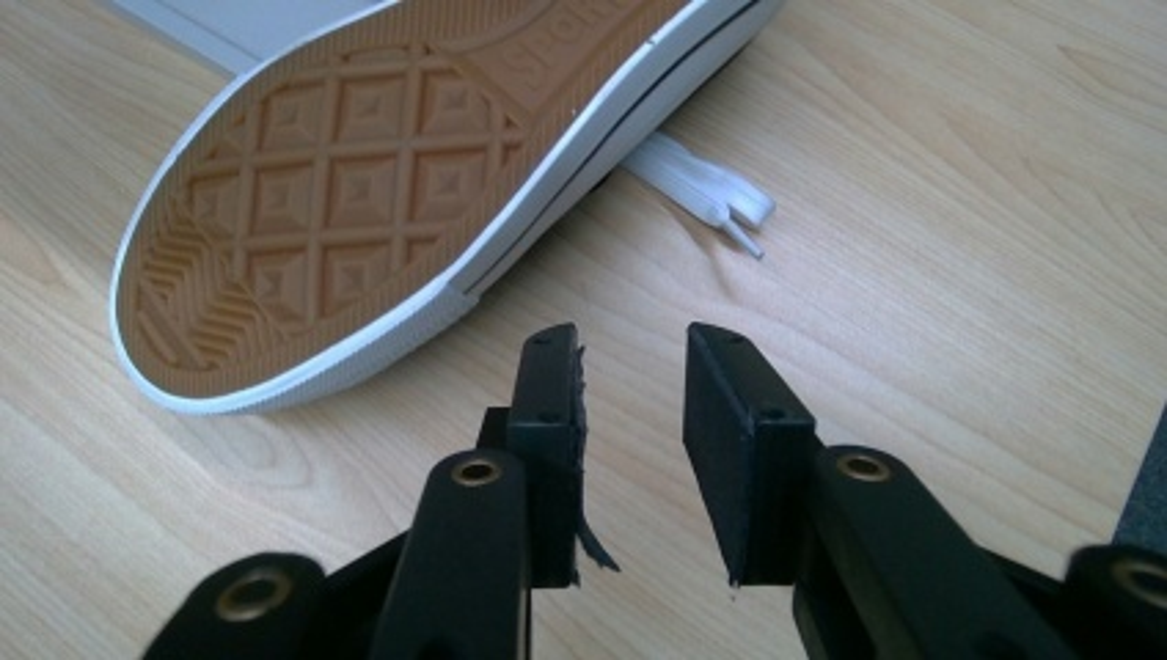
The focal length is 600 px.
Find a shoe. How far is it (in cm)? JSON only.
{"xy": [375, 171], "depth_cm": 15.6}
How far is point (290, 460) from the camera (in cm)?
18.9
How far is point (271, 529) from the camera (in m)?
0.18
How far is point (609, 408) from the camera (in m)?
0.19
